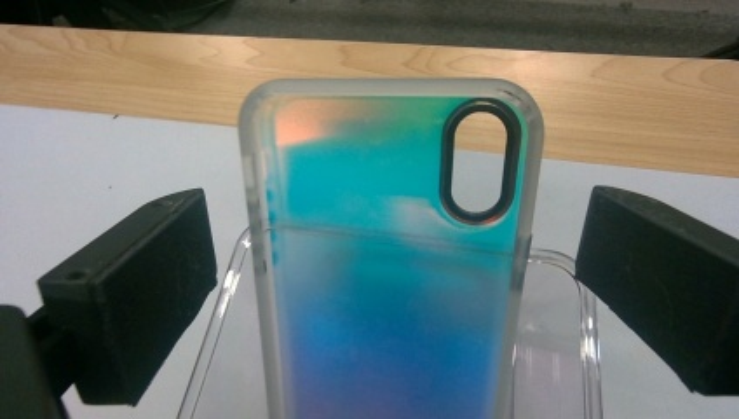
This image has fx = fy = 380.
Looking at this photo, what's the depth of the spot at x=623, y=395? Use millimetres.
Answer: 149 millimetres from the camera.
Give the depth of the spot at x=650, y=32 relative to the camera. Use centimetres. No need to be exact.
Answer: The spot at x=650, y=32 sits about 102 centimetres away.
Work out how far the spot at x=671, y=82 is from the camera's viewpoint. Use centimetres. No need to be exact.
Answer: Close to 24 centimetres.
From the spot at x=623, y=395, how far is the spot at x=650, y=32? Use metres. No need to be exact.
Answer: My estimate is 1.22 metres.
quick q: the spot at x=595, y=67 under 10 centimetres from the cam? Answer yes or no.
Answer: No.
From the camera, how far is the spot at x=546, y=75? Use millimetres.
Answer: Roughly 258 millimetres from the viewpoint.
